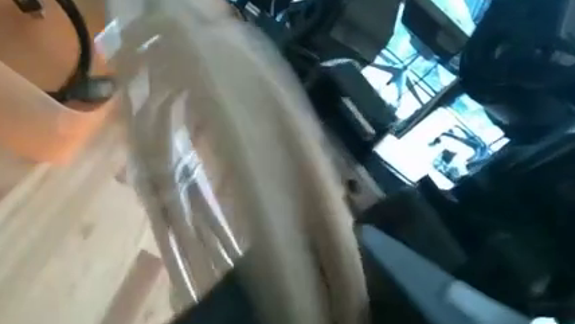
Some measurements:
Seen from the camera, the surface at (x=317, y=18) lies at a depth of 40.6 cm.
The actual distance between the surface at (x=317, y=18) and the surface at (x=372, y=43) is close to 5.8 cm.
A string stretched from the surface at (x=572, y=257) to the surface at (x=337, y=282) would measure 10.9 cm.
